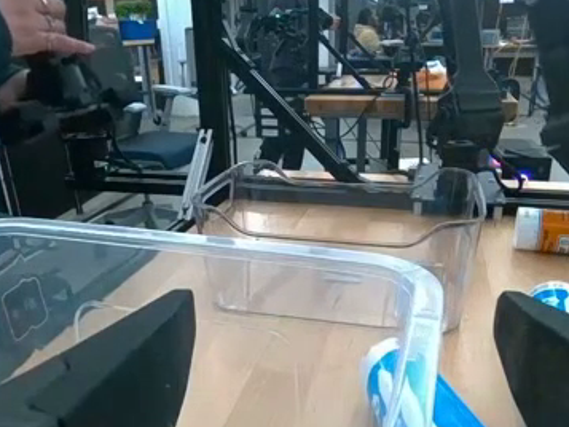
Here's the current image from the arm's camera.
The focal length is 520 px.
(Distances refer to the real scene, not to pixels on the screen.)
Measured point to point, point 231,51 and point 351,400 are 55cm apart.
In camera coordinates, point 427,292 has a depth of 21cm.
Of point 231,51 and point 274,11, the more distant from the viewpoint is point 274,11.
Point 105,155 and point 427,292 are 81cm apart.
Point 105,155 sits 91cm from the camera.
